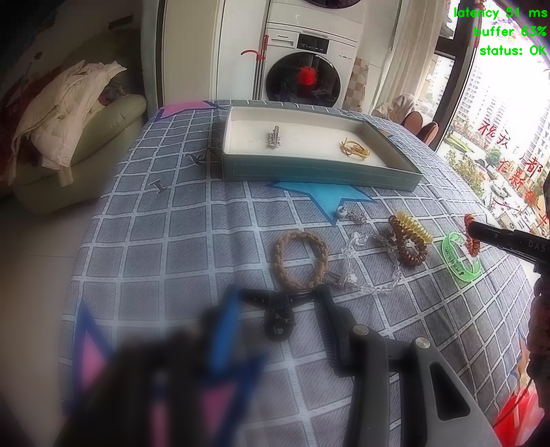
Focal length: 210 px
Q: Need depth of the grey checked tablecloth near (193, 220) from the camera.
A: approx. 194 millimetres
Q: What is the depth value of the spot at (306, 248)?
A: approx. 190 millimetres
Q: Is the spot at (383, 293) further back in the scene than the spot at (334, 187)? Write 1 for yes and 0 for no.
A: 0
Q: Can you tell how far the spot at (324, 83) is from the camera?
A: approx. 1103 millimetres
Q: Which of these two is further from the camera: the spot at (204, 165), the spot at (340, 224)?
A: the spot at (204, 165)
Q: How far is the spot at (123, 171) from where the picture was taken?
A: approx. 232 millimetres
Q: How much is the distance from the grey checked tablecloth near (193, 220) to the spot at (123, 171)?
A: approx. 161 millimetres
